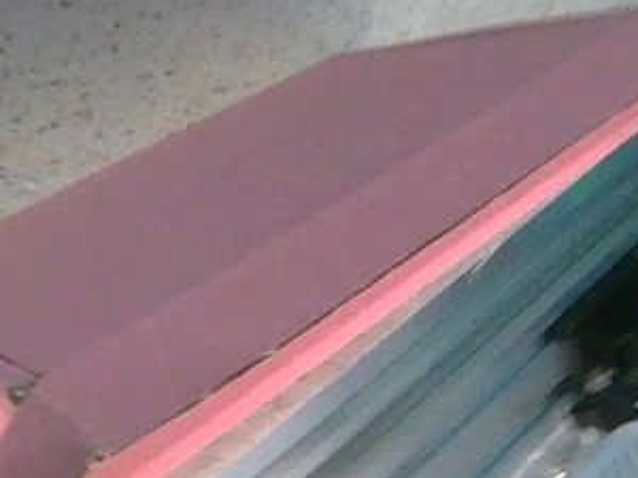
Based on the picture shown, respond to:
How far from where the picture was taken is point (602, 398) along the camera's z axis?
0.446 m

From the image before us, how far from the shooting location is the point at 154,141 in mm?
282

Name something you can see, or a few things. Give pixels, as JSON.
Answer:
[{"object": "box", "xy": [315, 177]}]

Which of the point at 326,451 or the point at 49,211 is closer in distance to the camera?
the point at 49,211

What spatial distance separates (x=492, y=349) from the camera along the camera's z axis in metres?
0.407

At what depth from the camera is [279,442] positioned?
12.88 inches

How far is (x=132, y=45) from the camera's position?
27.5 centimetres

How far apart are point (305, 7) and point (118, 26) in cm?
8.3

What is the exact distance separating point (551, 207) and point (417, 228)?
0.290 meters

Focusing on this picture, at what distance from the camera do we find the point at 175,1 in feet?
0.936

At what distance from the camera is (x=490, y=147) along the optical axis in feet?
0.591

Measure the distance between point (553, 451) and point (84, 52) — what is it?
30.9 centimetres

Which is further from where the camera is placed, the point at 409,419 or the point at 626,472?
the point at 626,472

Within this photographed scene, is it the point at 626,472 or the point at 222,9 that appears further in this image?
the point at 626,472

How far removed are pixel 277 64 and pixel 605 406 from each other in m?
0.257

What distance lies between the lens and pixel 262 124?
0.853ft

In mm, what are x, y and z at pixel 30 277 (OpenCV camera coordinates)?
(-68, 9, 189)

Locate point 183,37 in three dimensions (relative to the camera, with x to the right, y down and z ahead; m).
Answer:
(-0.048, -0.071, 0.288)
